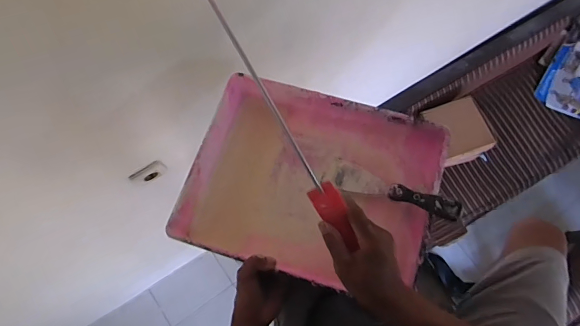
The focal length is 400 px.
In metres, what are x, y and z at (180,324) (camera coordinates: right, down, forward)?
(-0.652, 0.968, 2.391)

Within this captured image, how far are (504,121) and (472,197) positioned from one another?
0.484 m

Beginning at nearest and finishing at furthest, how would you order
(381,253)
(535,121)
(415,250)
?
(381,253)
(415,250)
(535,121)

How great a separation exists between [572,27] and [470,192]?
1.118 meters

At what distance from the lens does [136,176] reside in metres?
1.001

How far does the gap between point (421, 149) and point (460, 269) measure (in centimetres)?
213.7

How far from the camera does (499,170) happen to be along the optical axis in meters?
2.243

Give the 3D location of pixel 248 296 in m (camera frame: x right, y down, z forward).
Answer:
(-0.056, 0.179, 0.536)

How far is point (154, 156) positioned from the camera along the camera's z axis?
100.5 cm

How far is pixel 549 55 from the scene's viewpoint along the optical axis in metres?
2.190

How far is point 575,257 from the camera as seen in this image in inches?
80.02

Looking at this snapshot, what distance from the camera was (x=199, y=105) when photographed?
2.619 ft

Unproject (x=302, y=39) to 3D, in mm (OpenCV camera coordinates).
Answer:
(32, -313, 1009)

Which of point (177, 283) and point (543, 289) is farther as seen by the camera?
point (177, 283)

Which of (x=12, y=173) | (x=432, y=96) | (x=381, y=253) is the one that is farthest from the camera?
(x=432, y=96)

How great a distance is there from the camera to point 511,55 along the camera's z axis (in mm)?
2008

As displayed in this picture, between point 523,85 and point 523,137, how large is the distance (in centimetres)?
30.7

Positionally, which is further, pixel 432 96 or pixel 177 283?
pixel 177 283

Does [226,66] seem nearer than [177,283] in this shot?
Yes

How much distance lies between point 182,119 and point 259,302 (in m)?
0.431

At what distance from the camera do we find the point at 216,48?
0.722 m

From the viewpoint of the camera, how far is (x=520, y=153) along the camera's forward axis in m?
2.283

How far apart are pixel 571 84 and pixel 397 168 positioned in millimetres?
2183
